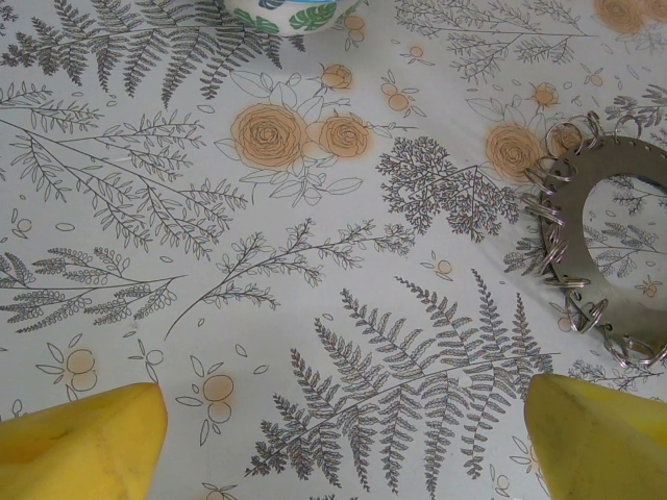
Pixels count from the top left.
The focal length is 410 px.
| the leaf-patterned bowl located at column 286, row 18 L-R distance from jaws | left 2.7 centimeters |
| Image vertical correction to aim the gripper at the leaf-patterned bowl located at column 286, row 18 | up |
